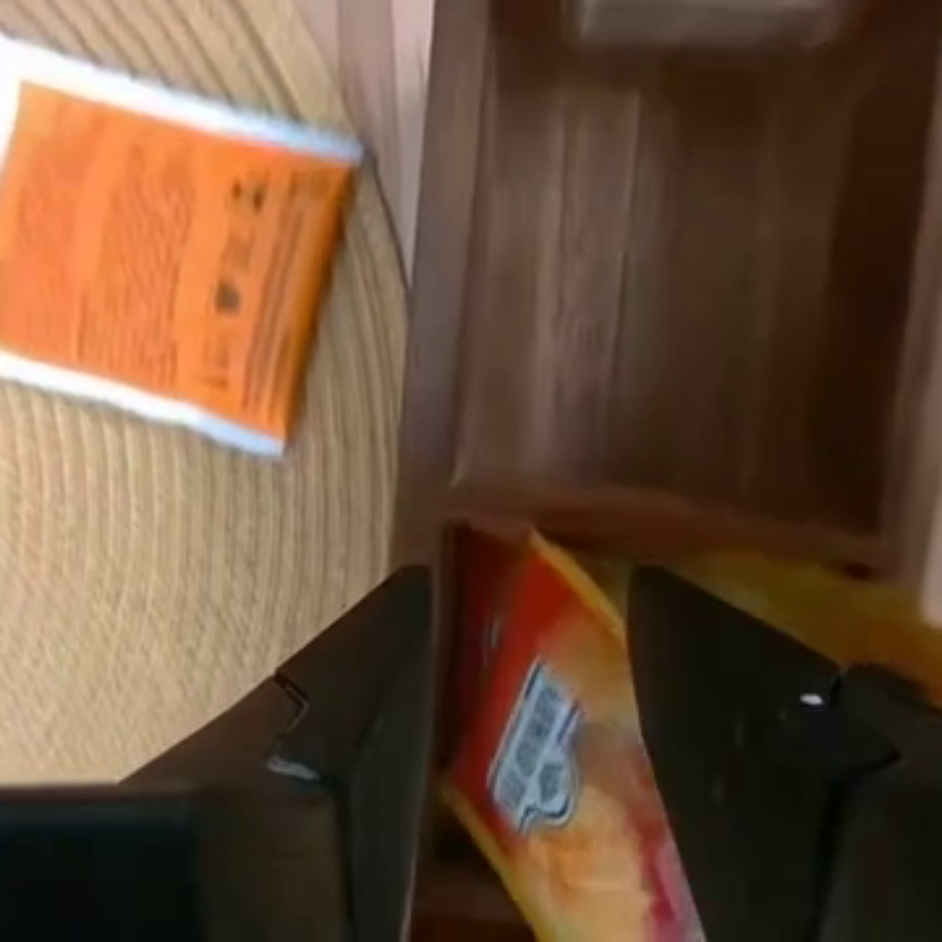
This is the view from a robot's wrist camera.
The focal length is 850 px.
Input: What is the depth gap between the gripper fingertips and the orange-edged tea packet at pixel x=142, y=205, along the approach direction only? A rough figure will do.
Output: 0.08 meters along the approach axis.
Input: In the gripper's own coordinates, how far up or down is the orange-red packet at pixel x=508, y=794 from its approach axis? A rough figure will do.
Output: The up/down move of the end effector in its own frame that lines it up with the orange-red packet at pixel x=508, y=794 is 0.04 meters down.
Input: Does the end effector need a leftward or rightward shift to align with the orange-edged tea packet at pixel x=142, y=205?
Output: Going by the photo, left.
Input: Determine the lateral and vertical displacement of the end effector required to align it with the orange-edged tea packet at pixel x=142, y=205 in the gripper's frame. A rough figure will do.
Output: Shift 0.08 meters to the left and 0.04 meters up.
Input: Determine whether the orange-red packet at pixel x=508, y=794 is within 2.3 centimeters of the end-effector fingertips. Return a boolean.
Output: False
